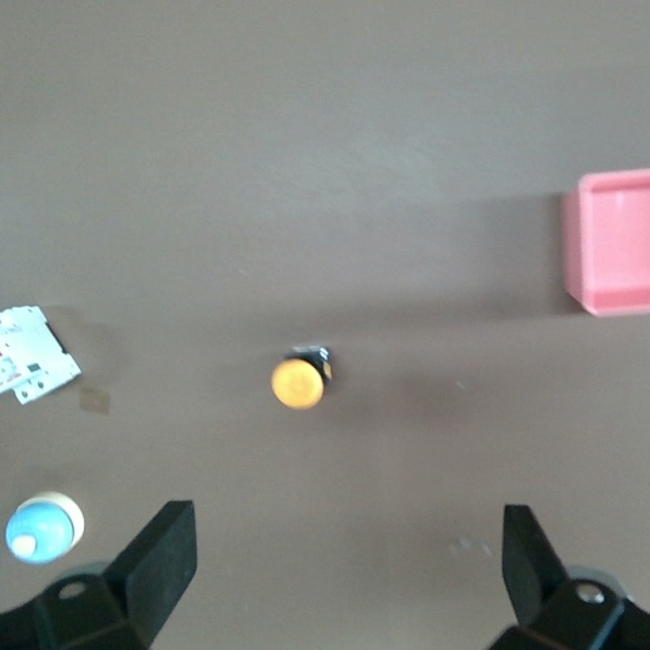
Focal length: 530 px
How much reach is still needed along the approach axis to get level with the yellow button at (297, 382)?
0.26 m
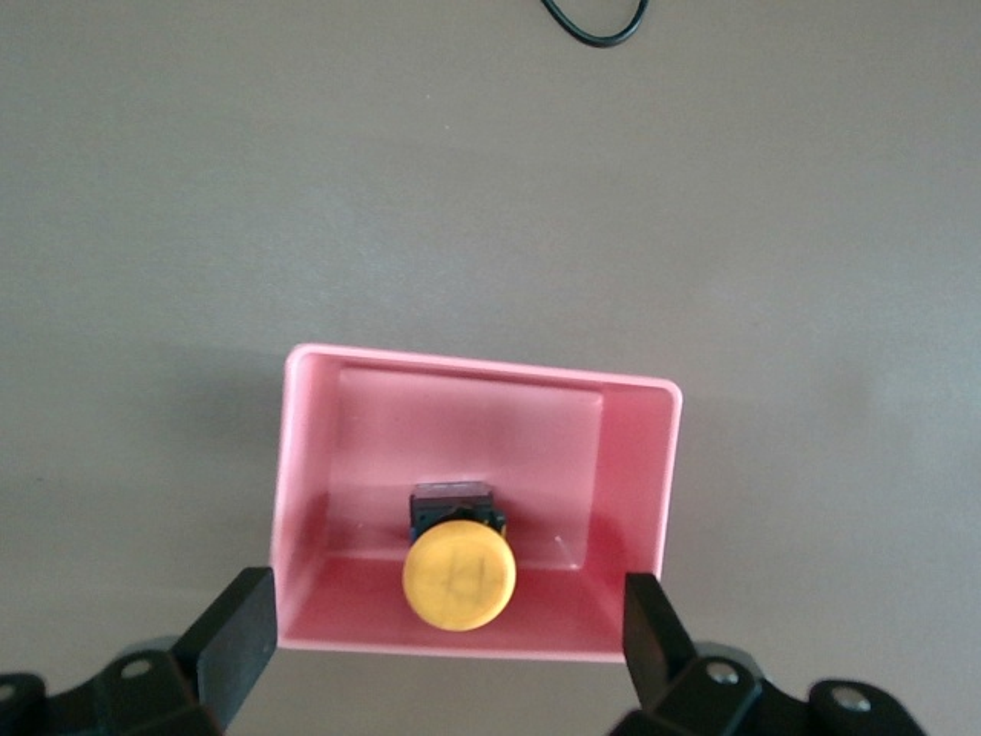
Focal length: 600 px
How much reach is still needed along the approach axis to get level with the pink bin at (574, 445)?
0.13 m
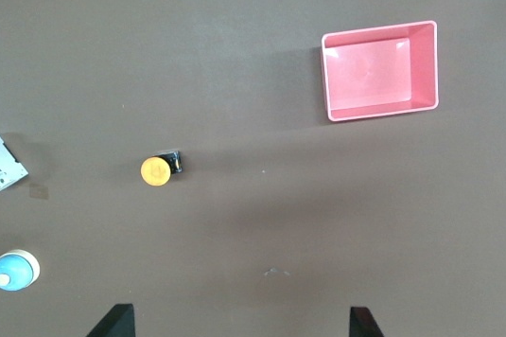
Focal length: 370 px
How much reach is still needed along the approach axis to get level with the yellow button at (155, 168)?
0.33 m
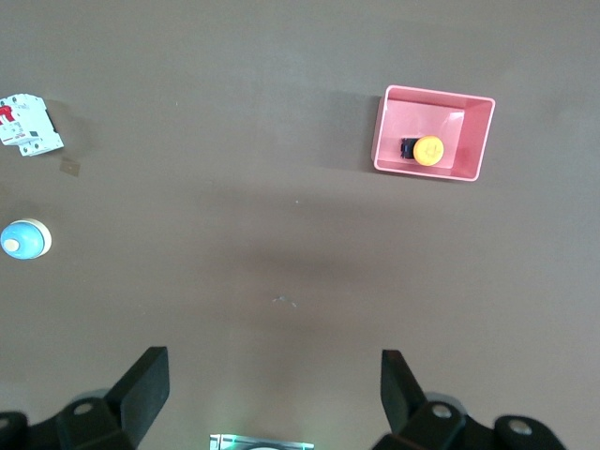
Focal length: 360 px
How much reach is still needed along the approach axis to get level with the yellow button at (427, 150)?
0.32 m
